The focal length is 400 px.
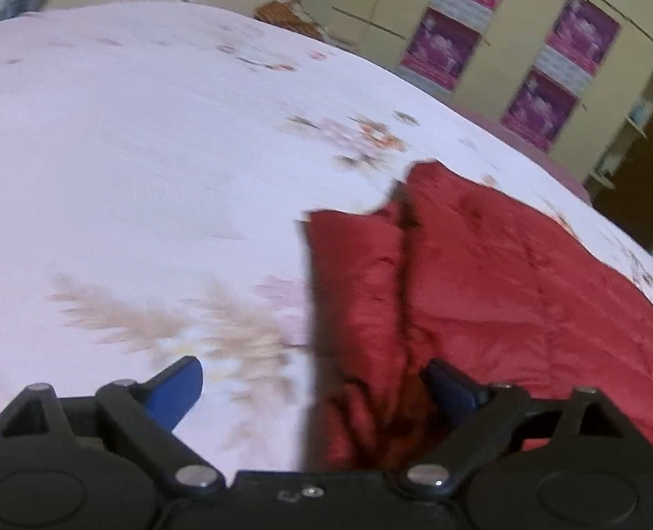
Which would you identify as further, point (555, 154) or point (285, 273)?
point (555, 154)

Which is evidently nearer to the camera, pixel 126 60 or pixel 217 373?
pixel 217 373

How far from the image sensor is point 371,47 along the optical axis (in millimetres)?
2229

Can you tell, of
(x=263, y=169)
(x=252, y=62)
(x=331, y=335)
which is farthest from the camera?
(x=252, y=62)

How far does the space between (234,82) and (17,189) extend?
281 mm

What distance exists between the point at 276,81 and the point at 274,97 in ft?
0.191

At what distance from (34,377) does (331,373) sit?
0.436 ft

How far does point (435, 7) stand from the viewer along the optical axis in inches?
77.06

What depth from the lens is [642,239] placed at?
8.244ft

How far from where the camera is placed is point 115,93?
307mm

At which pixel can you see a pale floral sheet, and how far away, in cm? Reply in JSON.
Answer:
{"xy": [85, 165], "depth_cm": 22.7}

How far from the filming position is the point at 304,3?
1812 millimetres

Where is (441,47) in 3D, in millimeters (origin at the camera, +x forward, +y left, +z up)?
(2091, -692, 1315)

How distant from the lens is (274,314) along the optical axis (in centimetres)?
19.6

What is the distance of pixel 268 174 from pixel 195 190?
6.1 centimetres

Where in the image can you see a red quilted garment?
(508, 292)

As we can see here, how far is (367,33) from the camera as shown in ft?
7.177

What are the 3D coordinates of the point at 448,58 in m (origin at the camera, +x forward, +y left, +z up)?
(2.115, -0.739, 1.252)

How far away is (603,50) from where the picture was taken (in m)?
1.706
